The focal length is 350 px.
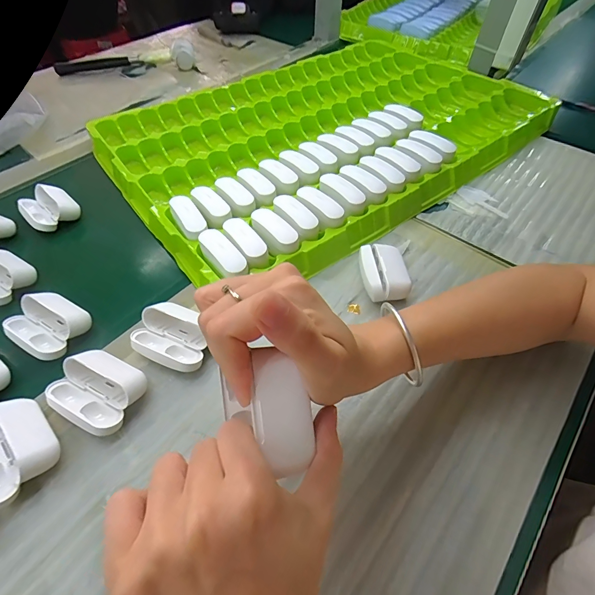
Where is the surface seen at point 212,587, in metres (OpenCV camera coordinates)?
(-0.031, 0.107, 0.127)

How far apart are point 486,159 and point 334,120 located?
9.11 inches

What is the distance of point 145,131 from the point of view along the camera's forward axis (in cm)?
52.1

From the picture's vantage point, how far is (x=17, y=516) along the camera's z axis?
235 millimetres

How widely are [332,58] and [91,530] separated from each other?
0.77 meters

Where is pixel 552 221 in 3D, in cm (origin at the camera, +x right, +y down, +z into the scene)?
(29.7, -8.9, 40.3)

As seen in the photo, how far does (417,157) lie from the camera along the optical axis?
0.42 metres

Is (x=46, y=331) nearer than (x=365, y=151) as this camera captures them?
Yes

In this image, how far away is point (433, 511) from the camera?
9.19 inches

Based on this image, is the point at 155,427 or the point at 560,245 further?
the point at 560,245

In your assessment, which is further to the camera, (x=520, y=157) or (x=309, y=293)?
(x=520, y=157)

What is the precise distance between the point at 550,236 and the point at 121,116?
587mm

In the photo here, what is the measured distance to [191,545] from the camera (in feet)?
0.41

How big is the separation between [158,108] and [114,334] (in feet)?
1.25

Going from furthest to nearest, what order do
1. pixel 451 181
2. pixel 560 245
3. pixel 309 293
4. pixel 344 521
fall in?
pixel 451 181 > pixel 560 245 > pixel 344 521 > pixel 309 293

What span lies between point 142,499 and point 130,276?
0.897 ft

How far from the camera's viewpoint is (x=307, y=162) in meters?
0.42

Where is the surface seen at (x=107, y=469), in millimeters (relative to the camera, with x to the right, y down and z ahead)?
(-137, 124, 249)

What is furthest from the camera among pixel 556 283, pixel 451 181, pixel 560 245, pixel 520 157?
pixel 520 157

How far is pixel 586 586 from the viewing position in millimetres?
221

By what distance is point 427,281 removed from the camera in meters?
0.35

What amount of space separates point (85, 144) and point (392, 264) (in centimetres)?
48.2
